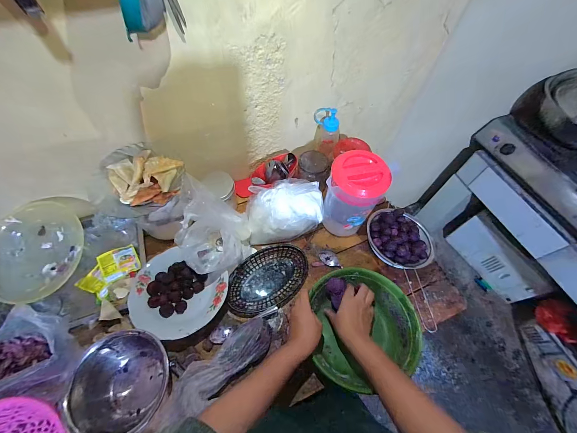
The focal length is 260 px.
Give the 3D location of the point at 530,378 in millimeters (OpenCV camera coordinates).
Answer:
(1215, 816, 1297)

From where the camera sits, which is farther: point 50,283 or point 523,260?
point 523,260

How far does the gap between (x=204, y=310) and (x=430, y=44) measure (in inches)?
34.08

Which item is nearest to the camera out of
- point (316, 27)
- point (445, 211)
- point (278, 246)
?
point (316, 27)

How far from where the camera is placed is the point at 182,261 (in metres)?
0.594

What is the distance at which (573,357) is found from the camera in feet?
3.988

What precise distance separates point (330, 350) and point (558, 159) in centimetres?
116.0

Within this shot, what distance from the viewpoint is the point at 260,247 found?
2.347ft

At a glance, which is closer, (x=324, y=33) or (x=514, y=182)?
(x=324, y=33)

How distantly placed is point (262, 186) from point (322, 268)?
27.2 centimetres

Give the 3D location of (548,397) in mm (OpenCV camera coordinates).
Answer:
(1283, 898, 1277)

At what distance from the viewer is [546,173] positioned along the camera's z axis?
1.018 metres

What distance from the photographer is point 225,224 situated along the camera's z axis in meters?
0.592

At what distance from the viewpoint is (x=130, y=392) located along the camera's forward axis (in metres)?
0.527

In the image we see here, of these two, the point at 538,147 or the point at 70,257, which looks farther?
the point at 538,147

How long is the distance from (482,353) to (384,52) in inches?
59.52

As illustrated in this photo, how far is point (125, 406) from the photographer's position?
51.2 centimetres

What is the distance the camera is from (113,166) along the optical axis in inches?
21.18

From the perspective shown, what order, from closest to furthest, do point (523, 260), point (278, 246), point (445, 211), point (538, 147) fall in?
point (278, 246) < point (538, 147) < point (523, 260) < point (445, 211)

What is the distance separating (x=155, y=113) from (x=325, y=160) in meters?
0.430

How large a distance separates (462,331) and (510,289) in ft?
1.185

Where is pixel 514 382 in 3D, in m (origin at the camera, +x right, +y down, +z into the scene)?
(1.124, 0.827, 1.284)

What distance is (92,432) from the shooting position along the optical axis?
439mm
